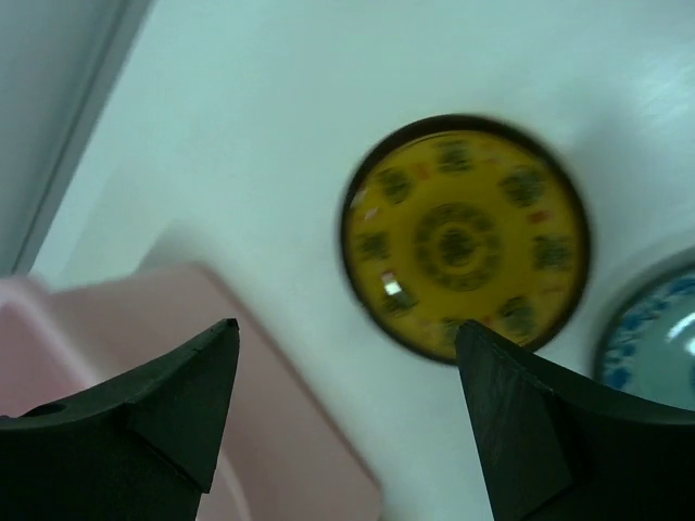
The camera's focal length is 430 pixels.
Query: With col = int(2 * x / width), which index would the dark-yellow patterned plate located at column 464, row 227 get, column 1 or column 0?
(a) column 0
(b) column 1
Result: b
Query: If you counted objects on each side of the photo's vertical midline, which side's count, left or right, would leave out the blue-flowered plate located at column 645, row 358?
(a) right
(b) left
Result: b
Query: Which side of the blue-flowered plate located at column 645, row 358 would you tap to send it toward the middle of the picture, right or left?
(a) left
(b) right
Result: b
